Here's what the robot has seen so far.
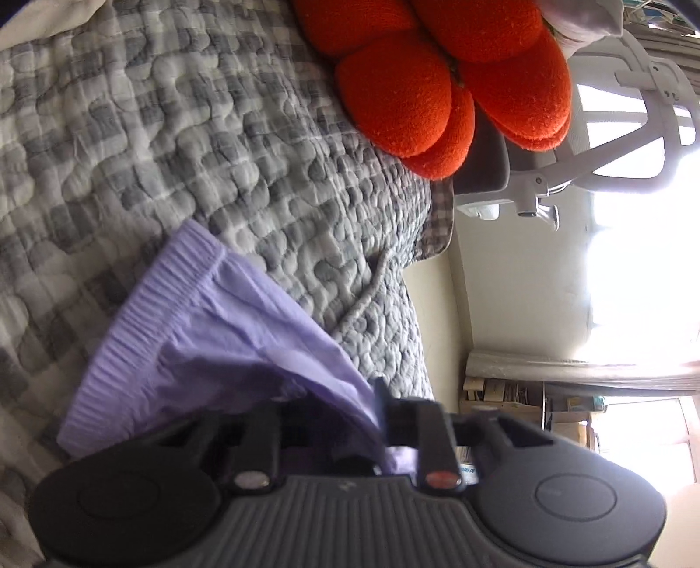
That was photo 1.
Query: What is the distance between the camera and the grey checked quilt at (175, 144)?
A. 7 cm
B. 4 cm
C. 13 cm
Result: C
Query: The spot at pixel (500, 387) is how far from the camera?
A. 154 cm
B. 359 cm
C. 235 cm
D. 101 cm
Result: C
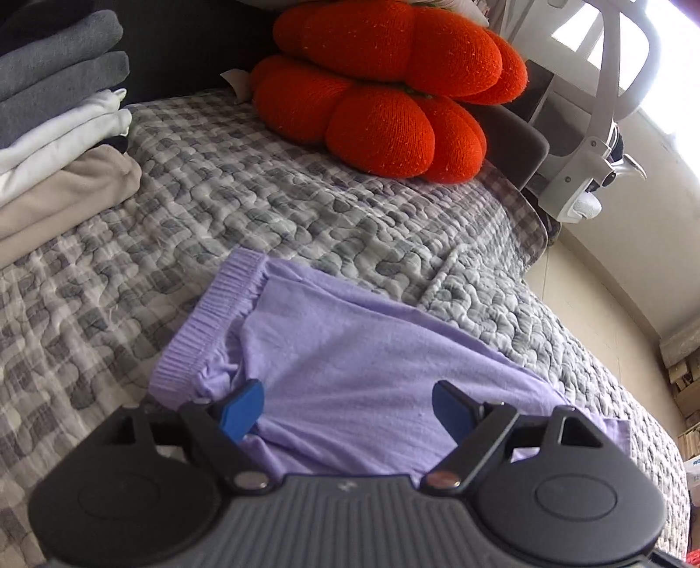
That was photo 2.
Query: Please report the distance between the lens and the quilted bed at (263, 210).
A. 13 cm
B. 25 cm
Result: B
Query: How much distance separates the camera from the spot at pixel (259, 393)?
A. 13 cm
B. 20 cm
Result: A
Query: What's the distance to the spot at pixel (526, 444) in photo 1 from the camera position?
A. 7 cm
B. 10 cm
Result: A
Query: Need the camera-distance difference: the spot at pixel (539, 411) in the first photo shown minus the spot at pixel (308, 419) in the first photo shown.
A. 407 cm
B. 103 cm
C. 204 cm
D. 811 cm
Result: C
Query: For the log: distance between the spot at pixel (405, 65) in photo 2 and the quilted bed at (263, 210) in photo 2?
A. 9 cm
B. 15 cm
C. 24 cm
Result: C
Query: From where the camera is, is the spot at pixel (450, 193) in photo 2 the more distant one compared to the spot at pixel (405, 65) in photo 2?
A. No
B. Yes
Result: B
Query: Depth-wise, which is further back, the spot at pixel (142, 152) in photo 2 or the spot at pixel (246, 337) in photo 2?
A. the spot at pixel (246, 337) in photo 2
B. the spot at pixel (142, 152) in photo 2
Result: B
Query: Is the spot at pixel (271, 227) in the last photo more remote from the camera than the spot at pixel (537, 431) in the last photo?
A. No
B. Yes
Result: B
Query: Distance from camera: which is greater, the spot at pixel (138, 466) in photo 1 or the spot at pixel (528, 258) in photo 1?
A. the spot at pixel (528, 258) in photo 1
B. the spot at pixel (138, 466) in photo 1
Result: A
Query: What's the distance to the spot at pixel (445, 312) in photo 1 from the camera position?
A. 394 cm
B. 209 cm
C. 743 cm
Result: B
